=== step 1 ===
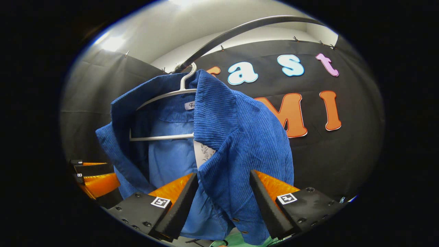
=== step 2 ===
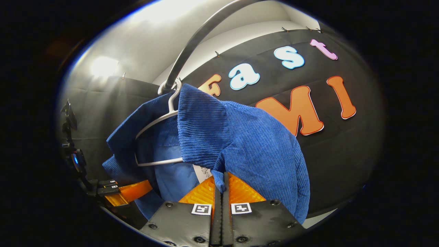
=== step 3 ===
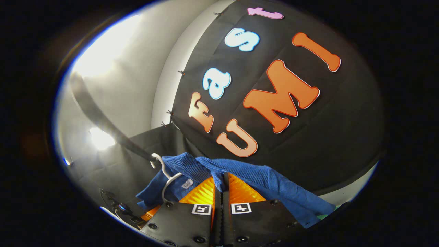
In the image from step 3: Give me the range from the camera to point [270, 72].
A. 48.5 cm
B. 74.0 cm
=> A
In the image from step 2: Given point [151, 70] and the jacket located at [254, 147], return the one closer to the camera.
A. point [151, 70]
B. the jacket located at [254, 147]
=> B
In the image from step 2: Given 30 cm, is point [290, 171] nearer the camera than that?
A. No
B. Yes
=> B
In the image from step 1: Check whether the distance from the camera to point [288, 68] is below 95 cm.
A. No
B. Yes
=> B
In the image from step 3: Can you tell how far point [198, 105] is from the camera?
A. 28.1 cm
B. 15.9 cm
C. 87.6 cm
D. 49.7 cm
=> C
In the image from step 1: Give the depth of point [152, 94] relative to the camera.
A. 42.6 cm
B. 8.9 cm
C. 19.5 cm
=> C
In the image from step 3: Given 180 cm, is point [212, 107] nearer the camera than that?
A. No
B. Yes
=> B
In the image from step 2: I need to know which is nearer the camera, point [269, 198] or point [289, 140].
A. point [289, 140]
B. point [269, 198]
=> B
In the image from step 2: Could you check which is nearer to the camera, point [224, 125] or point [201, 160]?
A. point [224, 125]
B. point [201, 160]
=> B
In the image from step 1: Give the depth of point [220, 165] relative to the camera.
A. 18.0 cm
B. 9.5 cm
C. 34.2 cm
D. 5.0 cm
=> A
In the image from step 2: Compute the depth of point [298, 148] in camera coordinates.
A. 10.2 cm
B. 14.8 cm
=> B
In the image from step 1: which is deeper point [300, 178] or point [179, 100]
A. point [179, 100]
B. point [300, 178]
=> B
